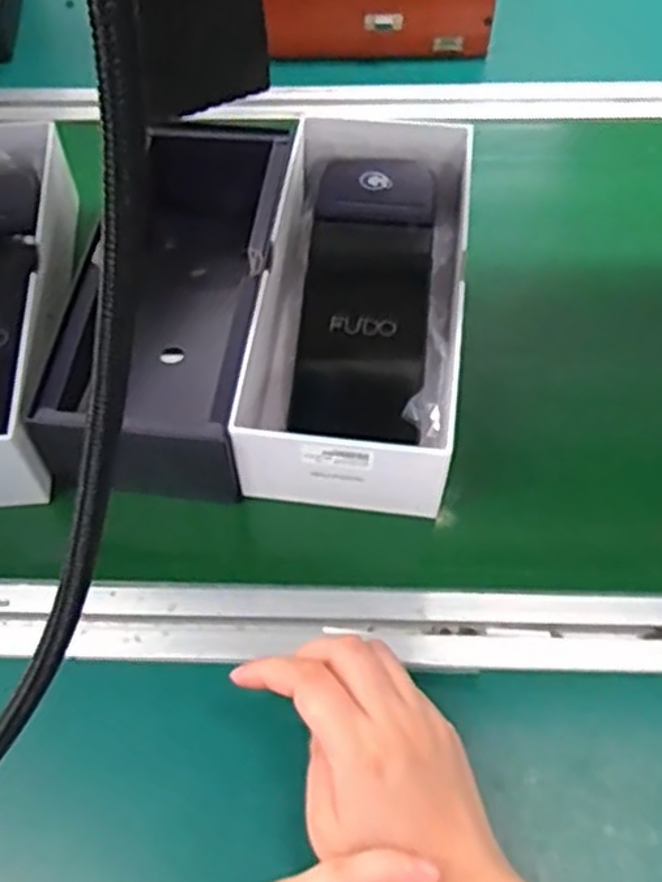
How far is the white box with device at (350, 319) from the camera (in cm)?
54.1
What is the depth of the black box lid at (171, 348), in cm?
53.9
